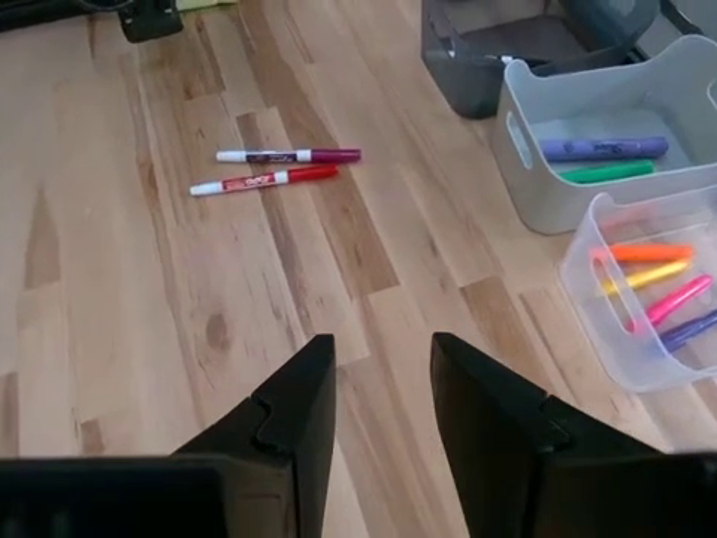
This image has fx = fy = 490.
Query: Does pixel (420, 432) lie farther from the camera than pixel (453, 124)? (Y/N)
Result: N.
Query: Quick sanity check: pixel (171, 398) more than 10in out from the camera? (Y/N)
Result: Y.
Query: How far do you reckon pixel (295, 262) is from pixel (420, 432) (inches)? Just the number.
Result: 6.7
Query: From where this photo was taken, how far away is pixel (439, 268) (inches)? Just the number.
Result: 16.3
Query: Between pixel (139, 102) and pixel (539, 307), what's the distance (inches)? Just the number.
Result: 17.3
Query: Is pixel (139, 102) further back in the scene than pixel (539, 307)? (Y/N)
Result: Y.
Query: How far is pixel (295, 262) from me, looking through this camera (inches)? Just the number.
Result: 16.3
